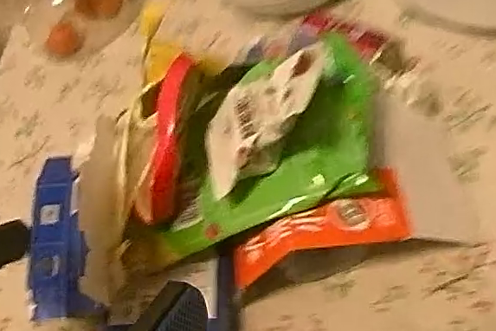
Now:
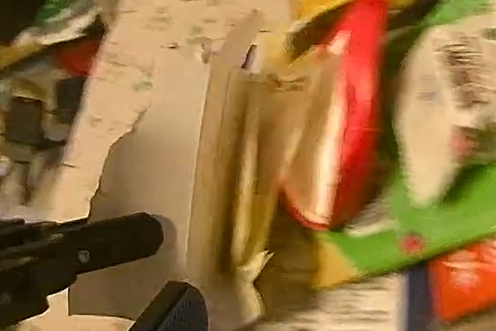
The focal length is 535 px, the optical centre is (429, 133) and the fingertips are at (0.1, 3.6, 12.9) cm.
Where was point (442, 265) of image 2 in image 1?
[241, 249]
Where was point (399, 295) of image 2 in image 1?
[211, 273]
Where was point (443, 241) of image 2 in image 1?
[234, 229]
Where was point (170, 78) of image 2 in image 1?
[46, 126]
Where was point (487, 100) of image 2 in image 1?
[257, 131]
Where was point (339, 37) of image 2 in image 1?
[162, 91]
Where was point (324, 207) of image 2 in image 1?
[149, 209]
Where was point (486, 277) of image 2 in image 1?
[265, 251]
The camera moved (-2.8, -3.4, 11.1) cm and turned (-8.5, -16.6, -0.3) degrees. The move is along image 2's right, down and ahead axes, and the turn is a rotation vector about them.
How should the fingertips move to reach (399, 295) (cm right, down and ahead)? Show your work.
Match in image 1: (211, 273)
Lens distortion: too large to triangulate
Depth by eye ≈ 23.8 cm
Right of the camera ≈ -1.4 cm
Down from the camera ≈ 7.4 cm
From the fingertips = (right, down, depth) − fingertips = (-1.4, 7.4, 23.8) − (0.1, 3.6, 12.9) = (-1.5, 3.8, 10.9) cm
Would closing now pinch that exact spot? no
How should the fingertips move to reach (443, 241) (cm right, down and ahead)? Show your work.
Match in image 1: (234, 229)
Lens distortion: large, but it mostly cancels out here
Corrected for the turn = (234, 229) rotated by (8.5, 16.6, 0.3) degrees = (399, 144)
Parallax in y = 144 − 241 = -97 px
Pixels from centre = 144 − 133 = 11 px
Depth = (focal length × move down − pixels from centre × move ahead) ÷ parallax = (535 × (-3.4) − 11 × 11.1) ÷ (-97) = (-1819 − 122.1) ÷ (-97) = -1941.1 ÷ (-97) = 20.0 cm
Right of the camera = (x − centre x) × depth ÷ focal length = (443 − 429) × 20.0 ÷ 535 = 0.5 cm
Down from the camera = (y − centre y) × depth ÷ focal length = (241 − 133) × 20.0 ÷ 535 = 4.0 cm
From the fingertips = (right, down, depth) − fingertips = (0.5, 4.0, 20.0) − (0.1, 3.6, 12.9) = (0.4, 0.4, 7.1) cm
Would closing now pinch that exact spot? no
